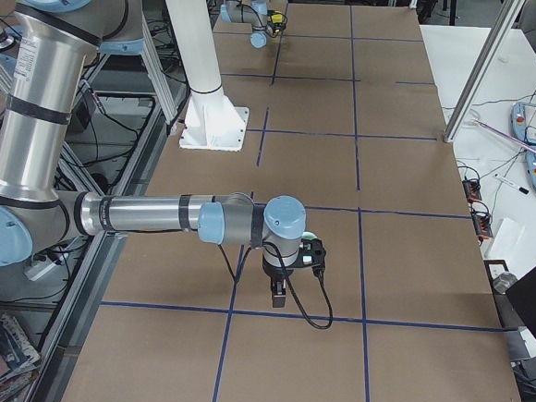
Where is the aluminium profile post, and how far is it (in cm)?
(508, 18), 101.7 cm
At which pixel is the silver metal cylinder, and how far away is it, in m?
(504, 281), 1.099 m
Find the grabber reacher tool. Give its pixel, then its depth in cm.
(498, 131), 164.2 cm
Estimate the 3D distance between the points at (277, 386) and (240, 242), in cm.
49.9
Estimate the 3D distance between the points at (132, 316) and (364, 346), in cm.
68.5
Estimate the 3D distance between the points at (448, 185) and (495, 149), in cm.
46.5
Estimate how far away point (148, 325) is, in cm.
100.3
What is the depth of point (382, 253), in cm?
114.0
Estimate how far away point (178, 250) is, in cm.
114.8
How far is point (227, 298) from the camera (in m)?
1.047
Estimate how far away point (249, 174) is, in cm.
134.3
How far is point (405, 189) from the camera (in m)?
1.299
